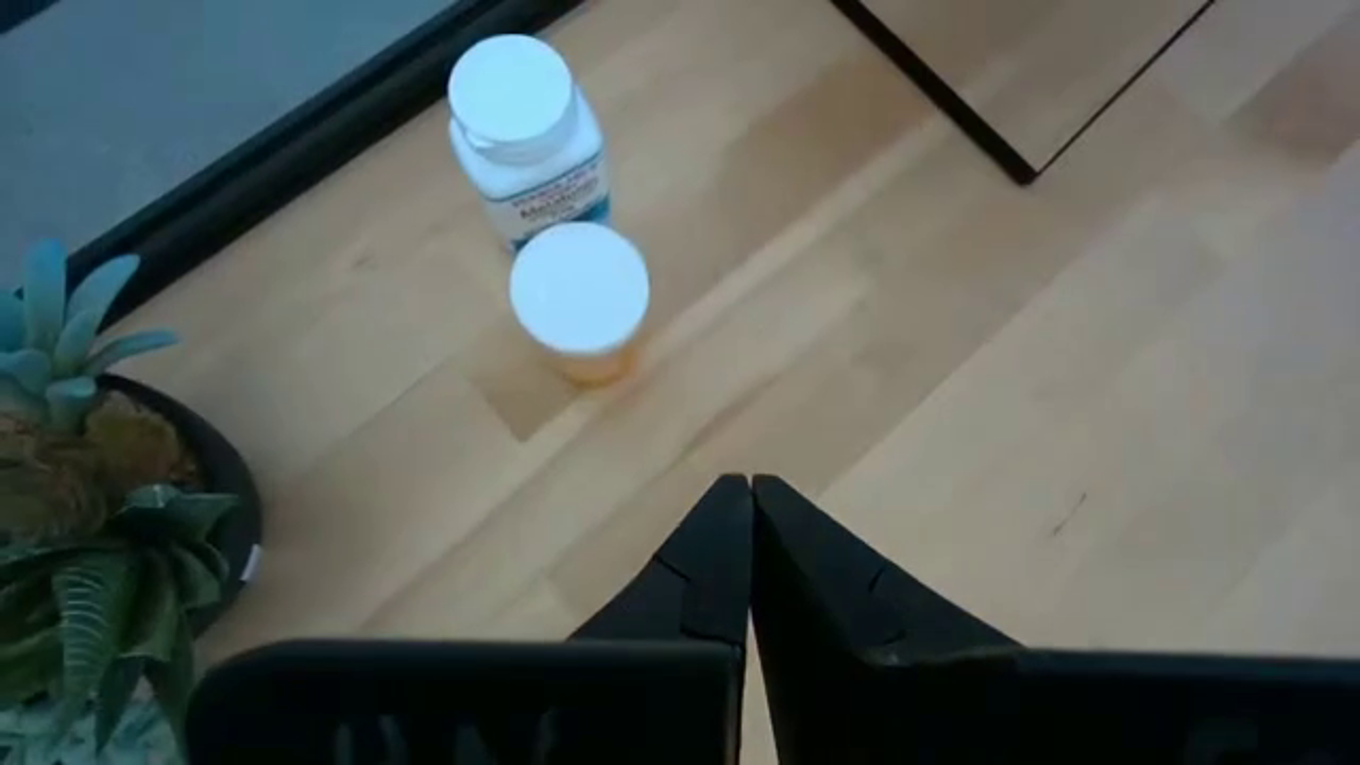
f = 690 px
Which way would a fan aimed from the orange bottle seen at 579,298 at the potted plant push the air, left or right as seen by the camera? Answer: Left
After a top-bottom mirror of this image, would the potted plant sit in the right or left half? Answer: Left
